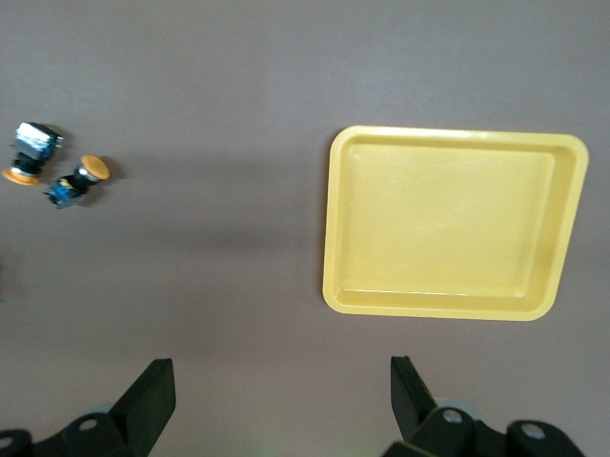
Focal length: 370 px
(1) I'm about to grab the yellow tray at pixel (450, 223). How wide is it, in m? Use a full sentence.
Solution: The yellow tray at pixel (450, 223) has a width of 0.336 meters.
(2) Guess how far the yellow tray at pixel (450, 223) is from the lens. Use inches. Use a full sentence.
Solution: Seen from the camera, the yellow tray at pixel (450, 223) lies at a depth of 20.7 inches.
